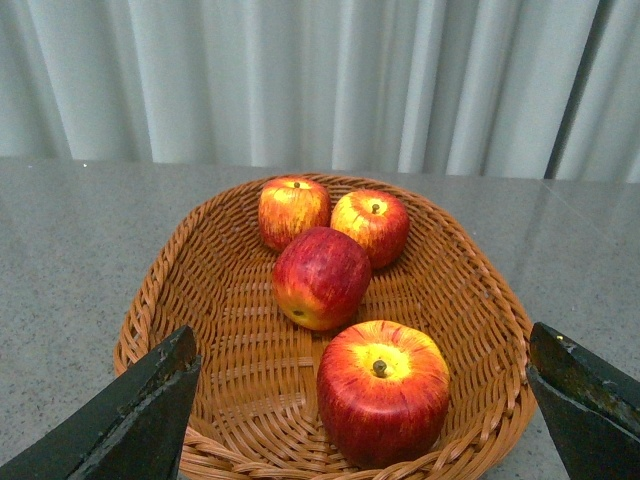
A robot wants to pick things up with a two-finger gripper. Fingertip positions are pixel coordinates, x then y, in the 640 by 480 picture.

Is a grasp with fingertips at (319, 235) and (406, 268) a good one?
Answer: No

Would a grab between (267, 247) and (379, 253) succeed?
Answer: No

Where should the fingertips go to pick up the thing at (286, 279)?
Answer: [[259, 275], [384, 282]]

